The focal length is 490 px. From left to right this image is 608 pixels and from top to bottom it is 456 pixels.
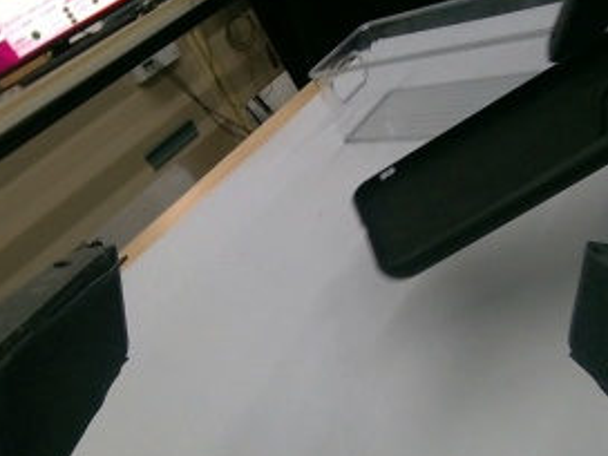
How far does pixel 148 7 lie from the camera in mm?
1554

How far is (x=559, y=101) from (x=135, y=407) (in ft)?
0.958

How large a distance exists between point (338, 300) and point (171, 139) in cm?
141.1

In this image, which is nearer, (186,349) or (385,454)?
(385,454)

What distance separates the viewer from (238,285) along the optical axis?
358 mm

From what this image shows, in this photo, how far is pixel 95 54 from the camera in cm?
139.7

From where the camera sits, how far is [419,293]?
0.271 m

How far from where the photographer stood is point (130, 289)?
0.425 m

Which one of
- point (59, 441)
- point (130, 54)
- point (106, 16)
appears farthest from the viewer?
point (106, 16)

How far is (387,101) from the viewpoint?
39.5 cm

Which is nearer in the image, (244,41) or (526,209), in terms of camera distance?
(526,209)

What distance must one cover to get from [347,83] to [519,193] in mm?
248

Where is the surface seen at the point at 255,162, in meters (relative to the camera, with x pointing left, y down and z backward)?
(0.052, -0.071, -0.523)

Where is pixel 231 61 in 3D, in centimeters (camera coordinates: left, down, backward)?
(25.4, -58.2, -169.9)

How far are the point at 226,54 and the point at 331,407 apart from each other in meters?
1.624

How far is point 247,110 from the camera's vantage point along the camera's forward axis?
176.8cm

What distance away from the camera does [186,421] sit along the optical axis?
10.77 inches

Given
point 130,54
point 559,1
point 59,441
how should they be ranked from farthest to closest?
point 130,54 > point 559,1 > point 59,441

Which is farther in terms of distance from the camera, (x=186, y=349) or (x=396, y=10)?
(x=396, y=10)

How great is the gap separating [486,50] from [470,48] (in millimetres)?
11

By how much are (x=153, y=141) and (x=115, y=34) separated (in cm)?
34.0

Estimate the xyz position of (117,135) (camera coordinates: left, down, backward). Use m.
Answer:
(0.566, -0.281, -1.464)

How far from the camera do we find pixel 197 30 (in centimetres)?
159.5
